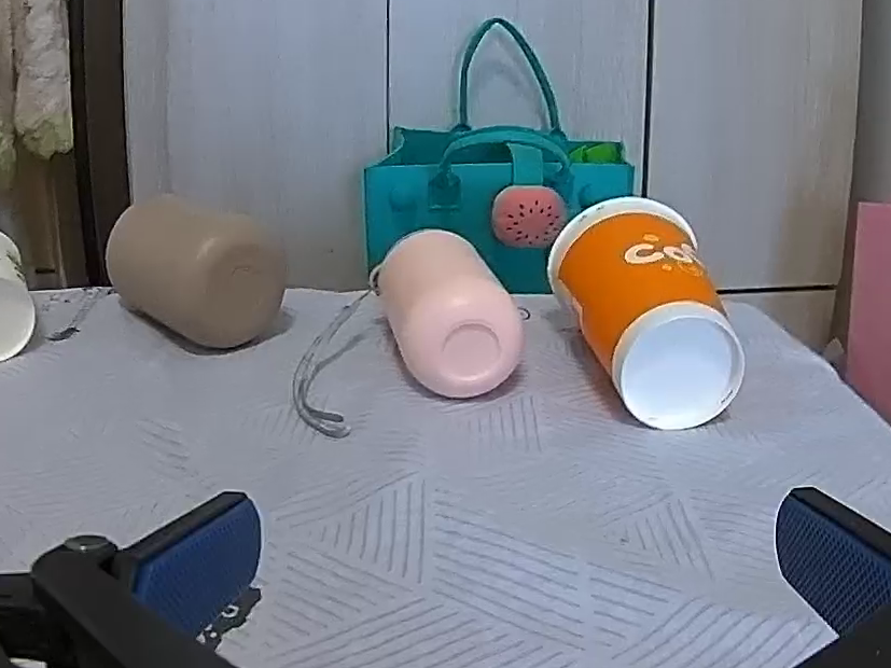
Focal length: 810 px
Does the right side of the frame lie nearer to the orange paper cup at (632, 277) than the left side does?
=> yes
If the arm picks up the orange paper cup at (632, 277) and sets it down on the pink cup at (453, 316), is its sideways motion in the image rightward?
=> no
